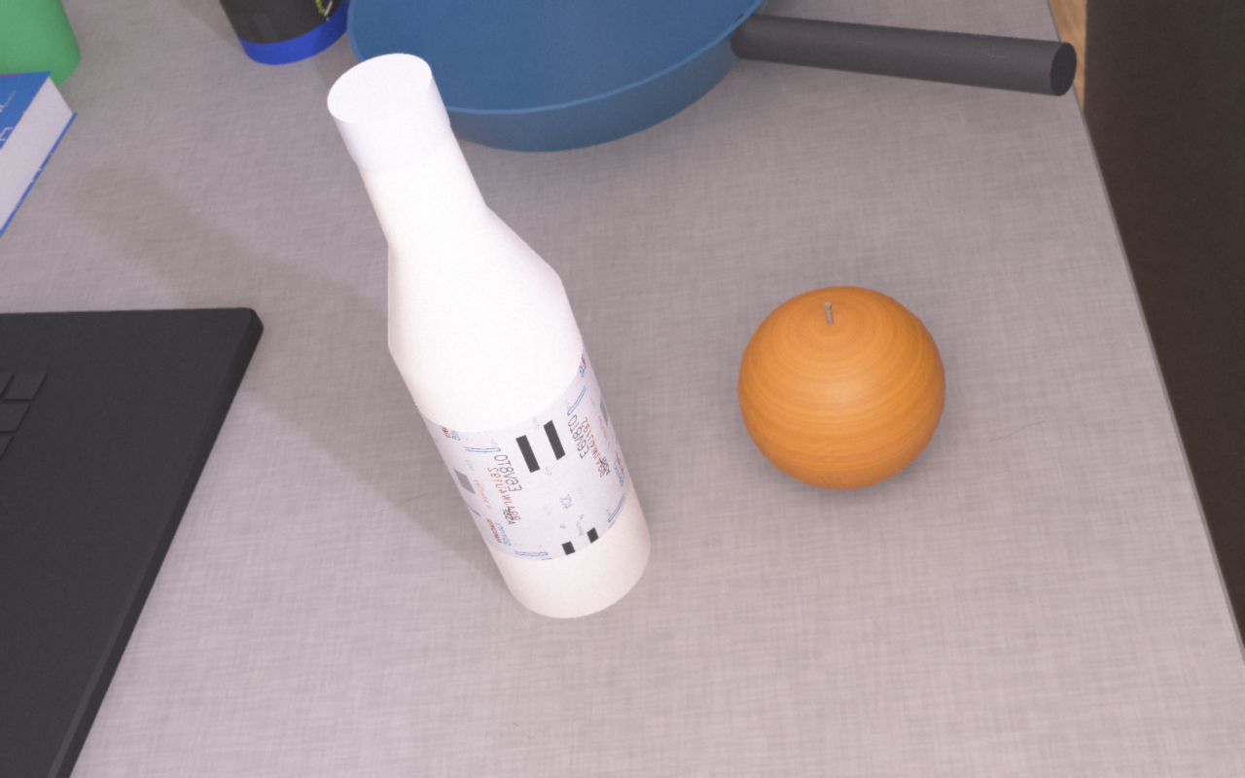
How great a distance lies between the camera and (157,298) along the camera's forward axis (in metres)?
0.728

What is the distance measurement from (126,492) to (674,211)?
10.98 inches

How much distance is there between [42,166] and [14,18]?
8.9 centimetres

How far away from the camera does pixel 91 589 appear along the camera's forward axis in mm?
596

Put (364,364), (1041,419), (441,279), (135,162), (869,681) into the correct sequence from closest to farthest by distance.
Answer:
(441,279), (869,681), (1041,419), (364,364), (135,162)

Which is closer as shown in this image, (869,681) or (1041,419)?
(869,681)

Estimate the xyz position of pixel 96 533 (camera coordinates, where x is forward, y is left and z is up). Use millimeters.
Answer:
(616, 224, -62)

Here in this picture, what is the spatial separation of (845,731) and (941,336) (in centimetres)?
18.3

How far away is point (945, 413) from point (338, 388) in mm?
271

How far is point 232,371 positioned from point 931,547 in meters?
0.328

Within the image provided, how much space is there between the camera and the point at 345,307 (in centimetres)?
69.3

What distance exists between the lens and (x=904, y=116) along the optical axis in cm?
69.6

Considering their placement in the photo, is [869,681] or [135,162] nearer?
[869,681]

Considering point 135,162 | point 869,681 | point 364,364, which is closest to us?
point 869,681

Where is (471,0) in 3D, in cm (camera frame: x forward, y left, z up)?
(83.5, 8.7, 22.4)

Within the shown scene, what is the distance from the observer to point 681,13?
783mm

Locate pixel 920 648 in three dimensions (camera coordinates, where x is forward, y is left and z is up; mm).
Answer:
(512, -106, -92)

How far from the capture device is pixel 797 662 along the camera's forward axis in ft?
1.701

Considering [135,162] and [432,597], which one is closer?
[432,597]

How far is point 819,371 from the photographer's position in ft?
1.688

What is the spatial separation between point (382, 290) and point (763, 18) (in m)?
0.224

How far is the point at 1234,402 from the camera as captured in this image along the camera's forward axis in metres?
1.245

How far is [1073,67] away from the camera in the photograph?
0.600 m
